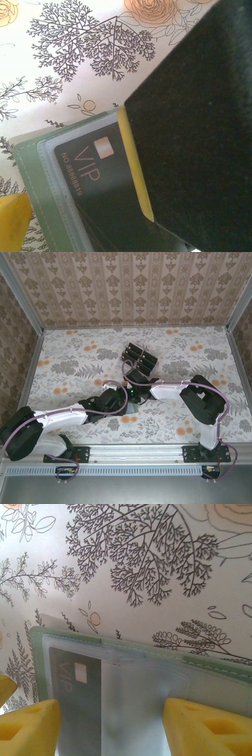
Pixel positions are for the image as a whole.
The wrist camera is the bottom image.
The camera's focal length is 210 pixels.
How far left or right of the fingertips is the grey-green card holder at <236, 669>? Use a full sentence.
The off-center distance of the grey-green card holder at <236, 669> from the gripper centerline is 0.045 m right.
